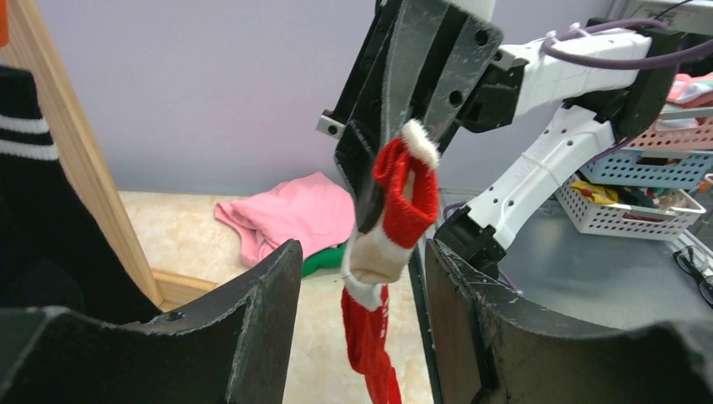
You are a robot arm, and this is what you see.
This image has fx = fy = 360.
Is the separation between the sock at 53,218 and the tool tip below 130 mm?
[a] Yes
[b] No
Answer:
[b] No
